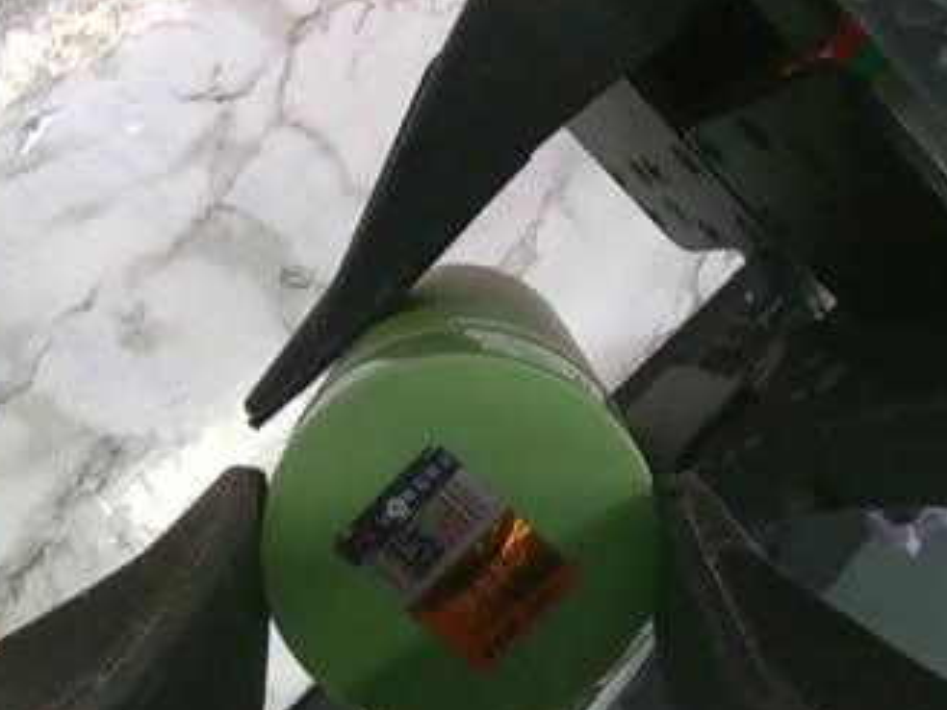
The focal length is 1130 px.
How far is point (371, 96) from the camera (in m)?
0.434
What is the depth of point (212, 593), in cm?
10.1
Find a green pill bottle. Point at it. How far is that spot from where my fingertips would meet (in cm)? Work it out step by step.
Where the fingertips would meet: at (473, 491), depth ~ 14.9 cm
Green pill bottle: at (460, 520), depth ~ 13.5 cm
Ahead = object depth - fingertip depth = 13.5 - 14.9 = -1.4 cm
Right of the fingertips ~ -0.1 cm
Down from the fingertips ~ 0.2 cm
Straight-line distance = sqrt(ahead**2 + right**2 + down**2) = sqrt((-1.4)**2 + (-0.1)**2 + 0.2**2) = 1.4 cm
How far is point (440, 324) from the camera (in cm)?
15.1
